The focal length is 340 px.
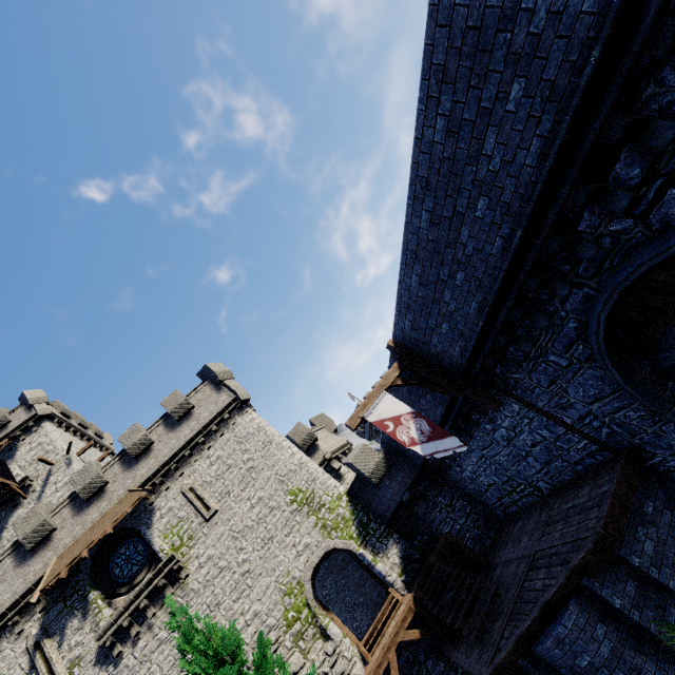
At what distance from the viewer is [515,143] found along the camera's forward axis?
18.4 feet

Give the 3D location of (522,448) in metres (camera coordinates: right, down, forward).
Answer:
(6.46, 3.88, 11.78)

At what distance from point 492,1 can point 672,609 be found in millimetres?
12130

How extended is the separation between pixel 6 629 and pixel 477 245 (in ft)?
84.9

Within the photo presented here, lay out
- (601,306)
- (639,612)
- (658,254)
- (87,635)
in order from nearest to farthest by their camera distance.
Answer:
(658,254)
(601,306)
(639,612)
(87,635)

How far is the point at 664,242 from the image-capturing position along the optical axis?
543 centimetres

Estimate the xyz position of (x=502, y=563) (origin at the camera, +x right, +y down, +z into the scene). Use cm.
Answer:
(631, 865, 1291)

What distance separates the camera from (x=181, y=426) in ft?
69.9

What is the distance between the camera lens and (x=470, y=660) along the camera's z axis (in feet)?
33.9

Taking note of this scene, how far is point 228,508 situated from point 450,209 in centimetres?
1867

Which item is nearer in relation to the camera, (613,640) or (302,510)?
(613,640)

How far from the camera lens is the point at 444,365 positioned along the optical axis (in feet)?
35.4

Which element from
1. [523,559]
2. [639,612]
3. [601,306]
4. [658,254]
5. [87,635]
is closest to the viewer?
[658,254]

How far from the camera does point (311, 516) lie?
1809 cm

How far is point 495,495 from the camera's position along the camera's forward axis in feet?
50.7

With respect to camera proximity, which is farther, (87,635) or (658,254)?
(87,635)

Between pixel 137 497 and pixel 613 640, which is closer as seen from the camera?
pixel 613 640

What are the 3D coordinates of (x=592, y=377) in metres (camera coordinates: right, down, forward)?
(6.14, 0.95, 8.13)

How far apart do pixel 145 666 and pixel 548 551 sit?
690 inches

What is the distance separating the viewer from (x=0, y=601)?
16.3m

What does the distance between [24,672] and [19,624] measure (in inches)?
77.7

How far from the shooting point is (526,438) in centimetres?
1124

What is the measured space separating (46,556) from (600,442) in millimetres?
25027
